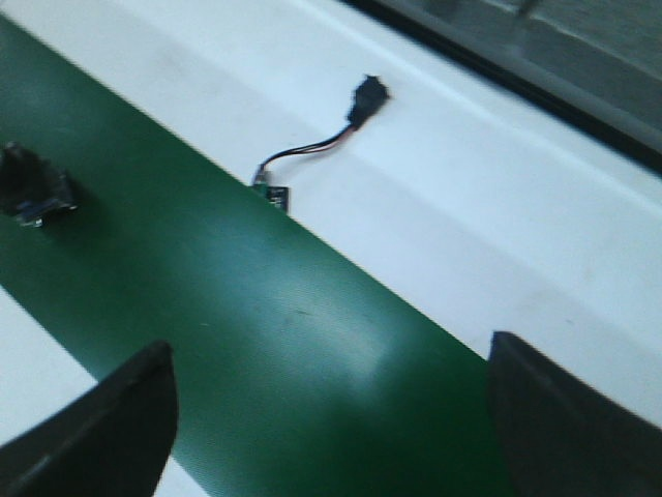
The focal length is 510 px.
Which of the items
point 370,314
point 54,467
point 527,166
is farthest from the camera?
point 527,166

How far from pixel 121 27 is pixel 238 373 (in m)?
0.33

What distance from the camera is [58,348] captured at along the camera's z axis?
0.38 metres

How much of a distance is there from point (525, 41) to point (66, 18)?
38.8 cm

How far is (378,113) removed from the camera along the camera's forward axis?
0.39m

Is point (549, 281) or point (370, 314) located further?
point (549, 281)

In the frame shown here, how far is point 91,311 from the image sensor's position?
0.31 m

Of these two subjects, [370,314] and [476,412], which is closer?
[476,412]

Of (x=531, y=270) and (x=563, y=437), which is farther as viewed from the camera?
(x=531, y=270)

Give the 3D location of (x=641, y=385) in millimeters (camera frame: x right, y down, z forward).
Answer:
(190, 90, 311)

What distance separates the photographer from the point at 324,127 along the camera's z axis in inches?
15.28

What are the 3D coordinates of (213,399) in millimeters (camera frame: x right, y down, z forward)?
(-64, 90, 285)

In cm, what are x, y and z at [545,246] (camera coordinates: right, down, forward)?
(14.5, 0.7, 34.1)

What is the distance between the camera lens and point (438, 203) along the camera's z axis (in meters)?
0.36

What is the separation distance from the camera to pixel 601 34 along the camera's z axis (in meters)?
0.28

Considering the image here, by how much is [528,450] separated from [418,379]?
177 millimetres

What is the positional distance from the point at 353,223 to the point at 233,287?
107 mm

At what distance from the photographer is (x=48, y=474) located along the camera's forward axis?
6.7cm

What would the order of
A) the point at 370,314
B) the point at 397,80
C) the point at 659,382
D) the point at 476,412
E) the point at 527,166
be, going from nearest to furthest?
1. the point at 476,412
2. the point at 370,314
3. the point at 659,382
4. the point at 527,166
5. the point at 397,80

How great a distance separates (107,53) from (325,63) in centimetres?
19.1

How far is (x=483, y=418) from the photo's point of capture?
25.9 cm

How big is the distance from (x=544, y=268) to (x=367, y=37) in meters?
0.22

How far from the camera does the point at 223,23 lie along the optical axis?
43.0cm
